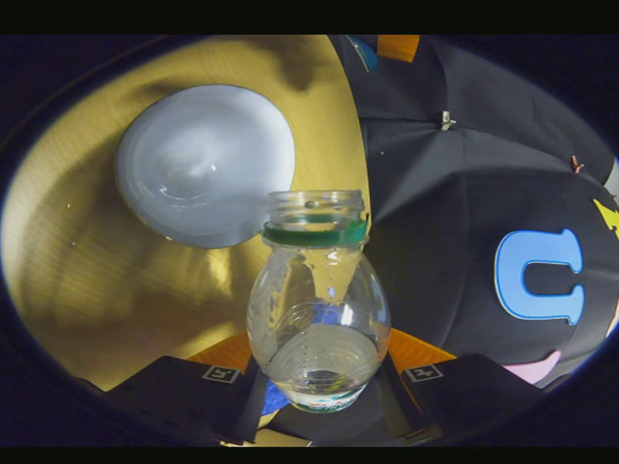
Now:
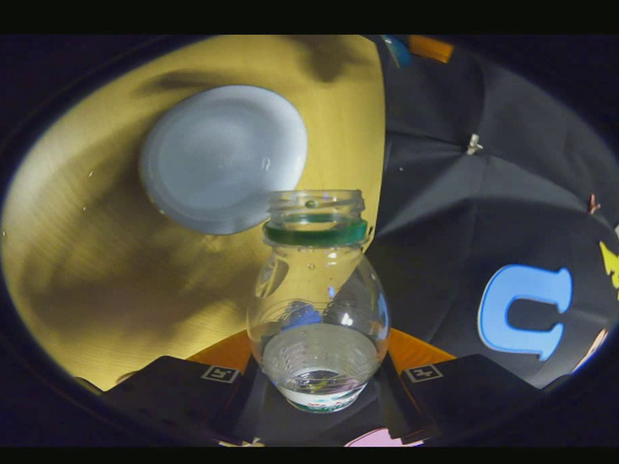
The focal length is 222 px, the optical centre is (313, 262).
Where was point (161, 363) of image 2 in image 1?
on the gripper
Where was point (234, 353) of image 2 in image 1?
on the gripper
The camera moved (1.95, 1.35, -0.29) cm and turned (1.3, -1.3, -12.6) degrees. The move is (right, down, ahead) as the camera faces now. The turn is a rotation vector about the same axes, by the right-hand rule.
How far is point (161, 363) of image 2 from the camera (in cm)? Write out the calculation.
Match in image 1: it moves with the camera, so can't triangulate
Depth ~ 7.1 cm
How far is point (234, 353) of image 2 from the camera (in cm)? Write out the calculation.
Match in image 1: it moves with the camera, so can't triangulate
Depth ~ 10.1 cm
